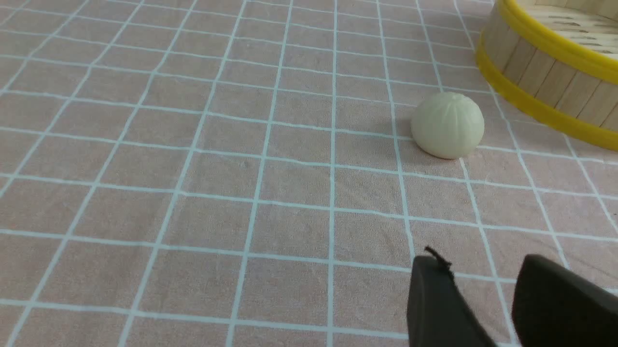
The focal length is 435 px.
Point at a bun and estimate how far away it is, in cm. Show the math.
Pixel: (447, 125)
Endpoints: (410, 125), (484, 125)
Apparent span = 484 − 410 = 74 px
Real span ≈ 5.1 cm
Distance from the camera = focal length × real span ÷ apparent span = 435 × 5.1 ÷ 74 = 30.0 cm
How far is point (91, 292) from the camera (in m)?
0.214
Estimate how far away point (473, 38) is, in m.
0.468
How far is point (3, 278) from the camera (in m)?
0.213
